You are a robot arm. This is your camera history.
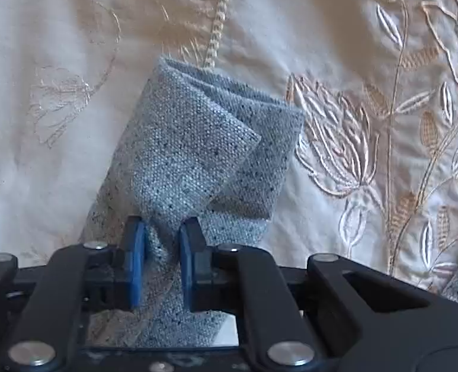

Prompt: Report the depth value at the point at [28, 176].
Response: 22.8 centimeters

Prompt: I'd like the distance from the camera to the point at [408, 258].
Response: 18.8 centimeters

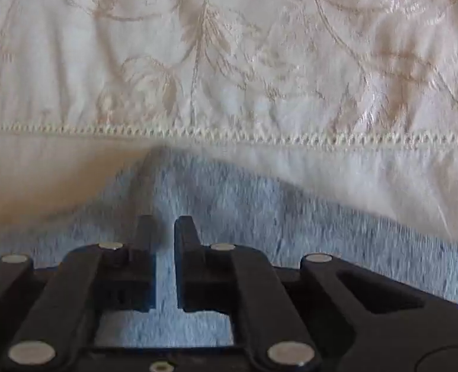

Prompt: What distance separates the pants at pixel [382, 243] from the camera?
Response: 16.5 centimeters

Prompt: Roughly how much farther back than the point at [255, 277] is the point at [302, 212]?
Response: 7.9 centimeters

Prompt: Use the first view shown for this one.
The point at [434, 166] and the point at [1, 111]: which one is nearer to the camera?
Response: The point at [434, 166]

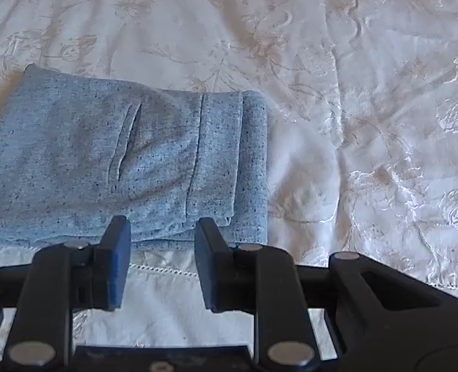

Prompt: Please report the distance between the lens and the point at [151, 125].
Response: 46.6 centimeters

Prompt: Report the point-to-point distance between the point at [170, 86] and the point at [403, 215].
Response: 32.1 centimeters

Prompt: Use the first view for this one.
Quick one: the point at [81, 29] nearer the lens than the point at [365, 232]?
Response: No

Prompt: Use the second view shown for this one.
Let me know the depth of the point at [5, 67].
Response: 27.6 centimeters

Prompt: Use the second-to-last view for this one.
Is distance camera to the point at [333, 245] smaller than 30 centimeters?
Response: Yes

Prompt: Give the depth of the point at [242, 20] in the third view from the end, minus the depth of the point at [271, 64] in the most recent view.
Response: -36.1 centimeters

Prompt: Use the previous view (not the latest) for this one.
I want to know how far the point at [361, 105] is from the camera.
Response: 20.9 centimeters

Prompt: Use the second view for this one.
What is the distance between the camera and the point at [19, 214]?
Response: 24.1 centimeters

